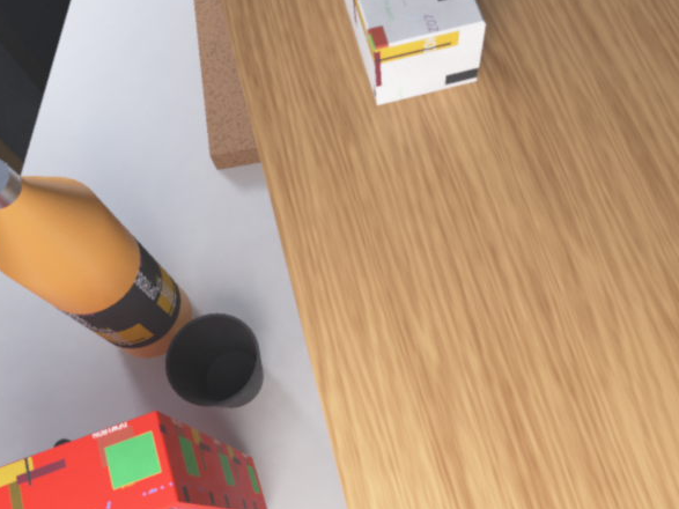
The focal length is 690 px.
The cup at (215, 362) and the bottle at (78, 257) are 239 mm apart.
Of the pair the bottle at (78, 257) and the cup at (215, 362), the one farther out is the cup.
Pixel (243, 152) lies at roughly 785 mm from the camera.
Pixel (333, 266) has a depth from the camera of 279 mm.
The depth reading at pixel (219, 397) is 708 mm.
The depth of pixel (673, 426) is 243 mm.
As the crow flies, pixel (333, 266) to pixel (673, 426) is 140 mm.
